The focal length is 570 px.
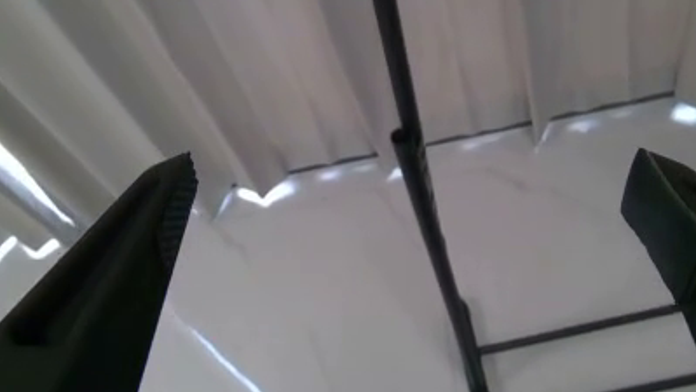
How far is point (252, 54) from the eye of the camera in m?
1.34

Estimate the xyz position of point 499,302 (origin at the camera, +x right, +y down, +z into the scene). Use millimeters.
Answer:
(336, 234, 1246)

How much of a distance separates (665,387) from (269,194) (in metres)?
1.06

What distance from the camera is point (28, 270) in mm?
1668

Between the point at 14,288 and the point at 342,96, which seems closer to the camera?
the point at 342,96

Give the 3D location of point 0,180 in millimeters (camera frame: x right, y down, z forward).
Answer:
(-889, -41, 1471)

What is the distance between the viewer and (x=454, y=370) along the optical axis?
1.18 metres

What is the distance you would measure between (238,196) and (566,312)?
925mm

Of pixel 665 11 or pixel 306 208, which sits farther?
pixel 306 208

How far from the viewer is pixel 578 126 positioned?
1.49 m

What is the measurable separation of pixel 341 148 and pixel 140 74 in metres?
0.55

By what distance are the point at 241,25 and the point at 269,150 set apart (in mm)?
395

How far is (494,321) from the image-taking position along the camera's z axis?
4.003 ft

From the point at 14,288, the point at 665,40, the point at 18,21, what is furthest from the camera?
the point at 14,288

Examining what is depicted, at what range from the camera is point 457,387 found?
45.58 inches

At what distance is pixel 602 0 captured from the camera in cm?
126.1

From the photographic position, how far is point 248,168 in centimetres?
155.1

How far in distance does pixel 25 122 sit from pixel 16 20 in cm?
29.3

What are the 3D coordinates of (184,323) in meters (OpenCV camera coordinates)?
(-0.408, 0.318, 1.436)

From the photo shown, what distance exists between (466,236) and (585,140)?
416mm

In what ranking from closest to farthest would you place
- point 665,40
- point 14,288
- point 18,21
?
point 18,21
point 665,40
point 14,288

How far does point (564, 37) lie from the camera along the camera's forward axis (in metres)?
1.34
